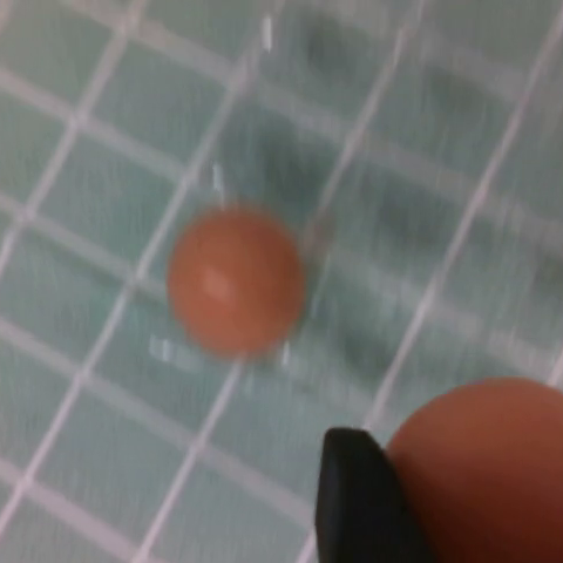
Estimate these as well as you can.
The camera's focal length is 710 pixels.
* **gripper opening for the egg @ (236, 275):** 4 centimetres
